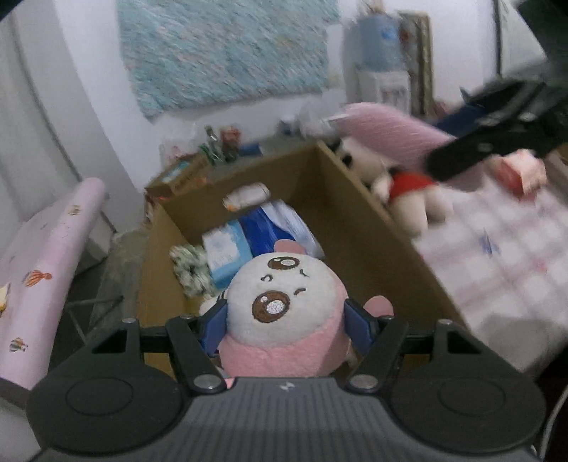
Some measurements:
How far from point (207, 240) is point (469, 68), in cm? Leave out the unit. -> 241.0
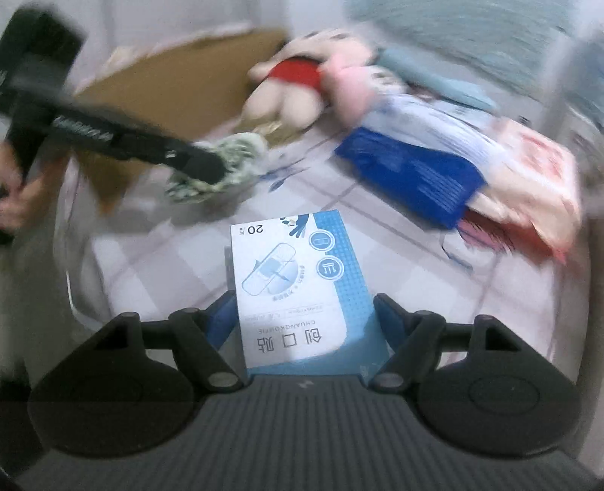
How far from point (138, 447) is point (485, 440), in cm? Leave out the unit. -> 6.4
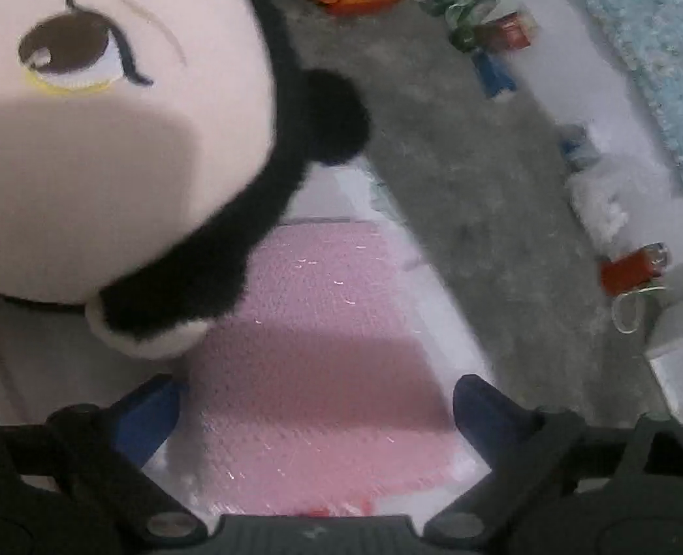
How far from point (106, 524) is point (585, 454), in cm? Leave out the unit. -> 8.4
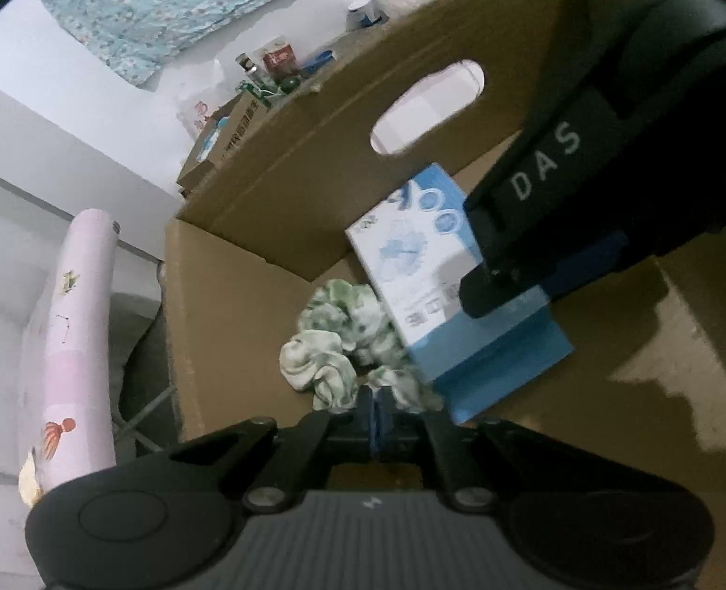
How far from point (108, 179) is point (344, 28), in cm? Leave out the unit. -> 110.4
